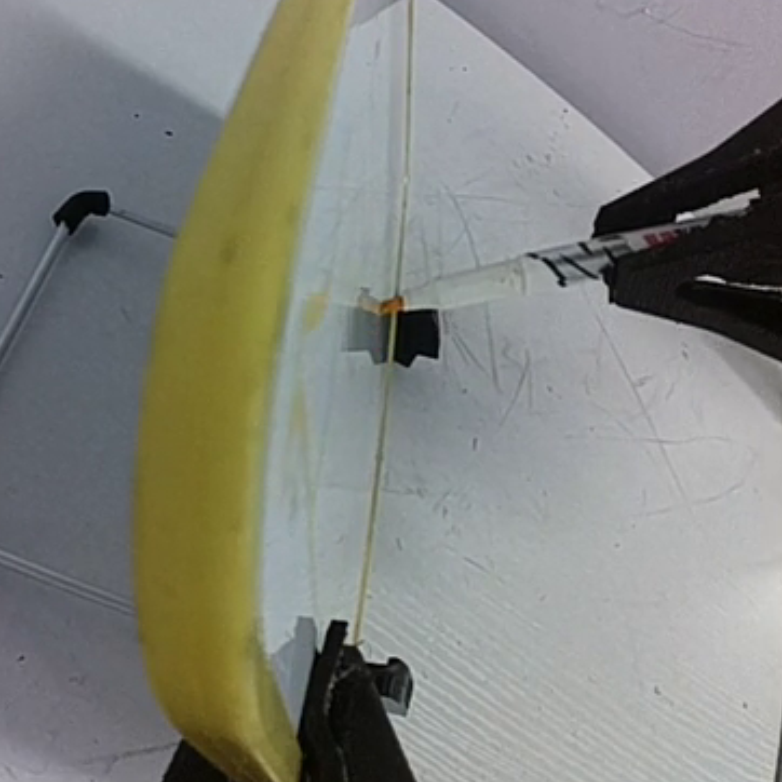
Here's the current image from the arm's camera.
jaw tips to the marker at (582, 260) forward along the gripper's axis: 9.2 cm
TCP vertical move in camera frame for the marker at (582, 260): up
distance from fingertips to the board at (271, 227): 6.7 cm
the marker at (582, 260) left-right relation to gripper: right
